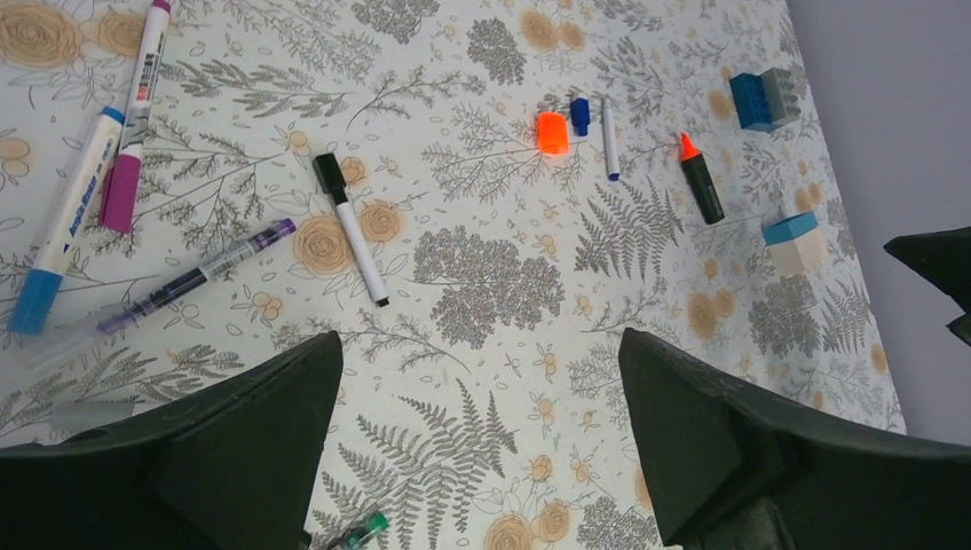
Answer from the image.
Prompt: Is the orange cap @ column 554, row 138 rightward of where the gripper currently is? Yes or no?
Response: yes

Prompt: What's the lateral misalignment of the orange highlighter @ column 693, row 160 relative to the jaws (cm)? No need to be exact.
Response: right: 21 centimetres

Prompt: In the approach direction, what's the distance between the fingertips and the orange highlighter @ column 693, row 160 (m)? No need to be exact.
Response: 0.34 metres

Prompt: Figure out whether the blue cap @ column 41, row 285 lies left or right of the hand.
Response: left

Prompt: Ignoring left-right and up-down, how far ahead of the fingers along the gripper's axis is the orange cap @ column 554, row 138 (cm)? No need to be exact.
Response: 28 centimetres

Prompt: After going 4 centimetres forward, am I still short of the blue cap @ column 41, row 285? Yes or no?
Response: yes

